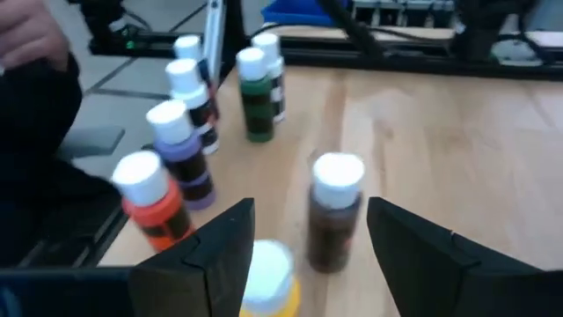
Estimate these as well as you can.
<question>Looking from the camera, where would a wedge on the white cap located at (139, 177) stop it from drifting sideways into the brown bottle located at (335, 193), left or right?
[a] right [b] left</question>
<answer>a</answer>
<question>If the left half of the photo were blacked out, could you still see the orange bottle located at (153, 202)?
[a] yes [b] no</question>
<answer>b</answer>
<question>Rotate this picture by 180°. Which side is the white cap located at (139, 177) on relative to the brown bottle located at (335, 193), right or left?
[a] right [b] left</question>
<answer>a</answer>
<question>Compared with the spot now at the image centre, does the orange bottle located at (153, 202) slip out of the picture earlier or later when the camera turns right?
[a] earlier [b] later</question>
<answer>a</answer>
